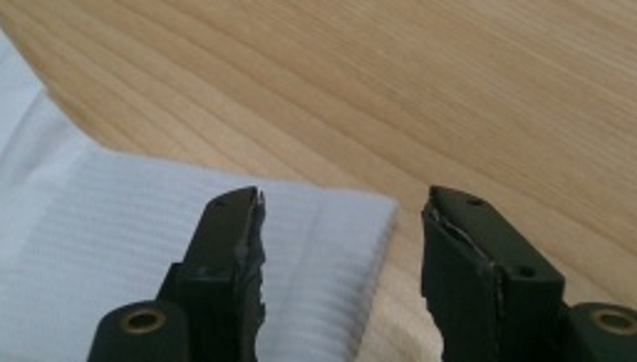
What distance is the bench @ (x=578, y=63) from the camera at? Approx. 18.2 cm.
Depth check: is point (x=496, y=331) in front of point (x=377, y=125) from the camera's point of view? Yes.
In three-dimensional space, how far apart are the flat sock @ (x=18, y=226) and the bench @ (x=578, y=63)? Approx. 18.8 cm.
